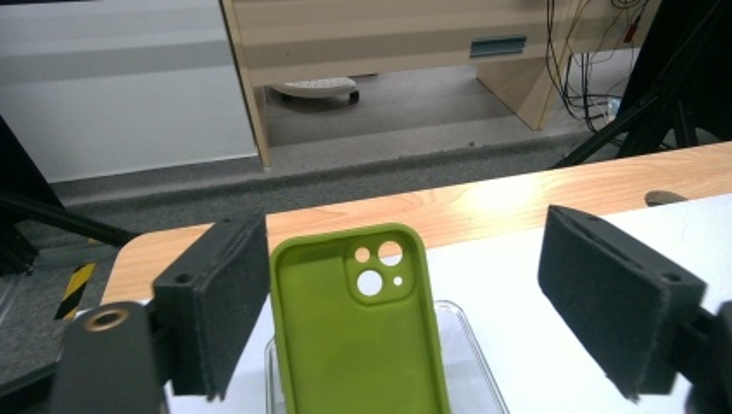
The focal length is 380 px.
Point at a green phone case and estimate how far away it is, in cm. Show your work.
Location: (356, 337)
Opposite edges: (275, 339), (434, 316)
Size in pixels = sqrt((434 - 275)**2 + (339 - 316)**2) = 161 px
Real size ~ 7.6 cm
Depth = focal length * real size / size in pixels = 380 * 7.6 / 161 = 17.9 cm
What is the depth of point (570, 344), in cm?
25.5
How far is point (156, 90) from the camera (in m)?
1.149
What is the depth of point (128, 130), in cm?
121.1
